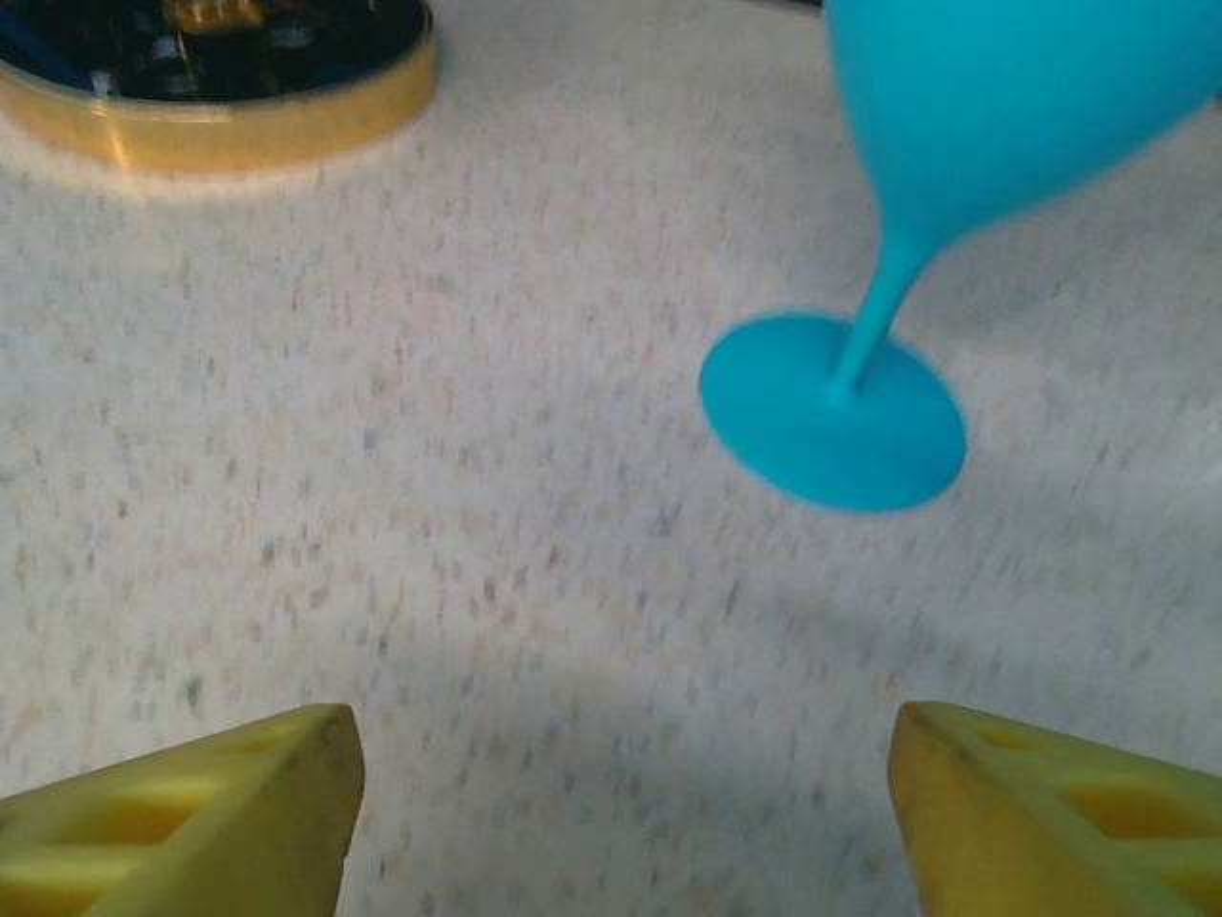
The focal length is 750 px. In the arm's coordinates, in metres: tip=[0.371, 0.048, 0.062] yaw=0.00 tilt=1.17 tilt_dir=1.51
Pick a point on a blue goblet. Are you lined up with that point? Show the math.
Blue goblet: pixel (842, 411)
Where the gripper would land if lowered straight down: (586, 849)
Gap right in the picture ≈ 0.067 m
Gap up in the picture ≈ 0.109 m
Picture right, in the arm's axes = (cos(yaw), sin(yaw)) = (cos(0.00), sin(0.00)) = (1.000, 0.000)
Picture up, in the arm's axes = (-sin(yaw), cos(yaw)) = (0.000, 1.000)
Move = gap right × picture right + gap up × picture up = 0.067 × (1.000, 0.000) + 0.109 × (0.000, 1.000) = (0.067, 0.109) m
New position = tip + move = (0.371, 0.048) + (0.067, 0.109) = (0.438, 0.157) m
Distance to move = √(0.067² + 0.109²) = 0.128 m
Lined up (within 0.02 m)? 0.128 ≥ 0.02, so no
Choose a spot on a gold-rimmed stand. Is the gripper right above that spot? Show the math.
Gold-rimmed stand: pixel (210, 96)
Where the gripper would land if lowered straight down: (586, 849)
Gap right in the picture ≈ -0.126 m
Gap up in the picture ≈ 0.208 m
Picture right, in the arm's axes = (cos(yaw), sin(yaw)) = (cos(0.00), sin(0.00)) = (1.000, 0.000)
Picture up, in the arm's axes = (-sin(yaw), cos(yaw)) = (0.000, 1.000)
Move = gap right × picture right + gap up × picture up = -0.126 × (1.000, 0.000) + 0.208 × (0.000, 1.000) = (-0.126, 0.208) m
New position = tip + move = (0.371, 0.048) + (-0.126, 0.208) = (0.245, 0.256) m
Distance to move = √((-0.126)² + 0.208²) = 0.243 m
Lined up (within 0.02 m)? 0.243 ≥ 0.02, so no
